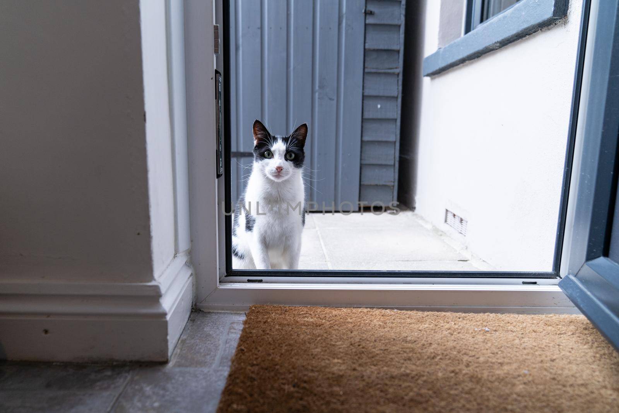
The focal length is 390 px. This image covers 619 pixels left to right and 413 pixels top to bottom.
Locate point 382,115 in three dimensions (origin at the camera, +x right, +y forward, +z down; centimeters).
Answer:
(61, 324, -75)

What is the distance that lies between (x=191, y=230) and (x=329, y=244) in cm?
141

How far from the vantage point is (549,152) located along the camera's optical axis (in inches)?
56.7

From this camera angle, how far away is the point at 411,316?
1.02 metres

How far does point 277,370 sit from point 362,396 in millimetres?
171

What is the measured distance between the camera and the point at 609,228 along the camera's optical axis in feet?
2.93

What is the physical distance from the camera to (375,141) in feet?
10.8

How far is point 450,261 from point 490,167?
0.52 meters

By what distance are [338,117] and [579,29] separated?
2239mm

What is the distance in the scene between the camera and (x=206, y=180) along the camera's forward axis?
0.99 metres

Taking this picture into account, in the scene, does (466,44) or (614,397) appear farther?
(466,44)

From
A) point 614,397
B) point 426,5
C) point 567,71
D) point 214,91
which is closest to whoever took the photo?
point 614,397

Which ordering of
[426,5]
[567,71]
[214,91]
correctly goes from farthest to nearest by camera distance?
1. [426,5]
2. [567,71]
3. [214,91]

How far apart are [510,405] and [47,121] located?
38.9 inches

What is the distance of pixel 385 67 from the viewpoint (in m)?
3.18

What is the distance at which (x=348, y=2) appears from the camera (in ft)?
10.1

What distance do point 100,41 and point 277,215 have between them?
3.00 feet

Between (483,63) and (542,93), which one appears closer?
(542,93)

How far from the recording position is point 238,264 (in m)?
1.70

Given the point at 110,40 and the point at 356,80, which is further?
the point at 356,80

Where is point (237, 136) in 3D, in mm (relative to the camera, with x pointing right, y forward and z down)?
(-591, 3215, -574)

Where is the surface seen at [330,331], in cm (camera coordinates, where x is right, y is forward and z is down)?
(5, 92, 30)

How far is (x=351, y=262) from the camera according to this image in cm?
204
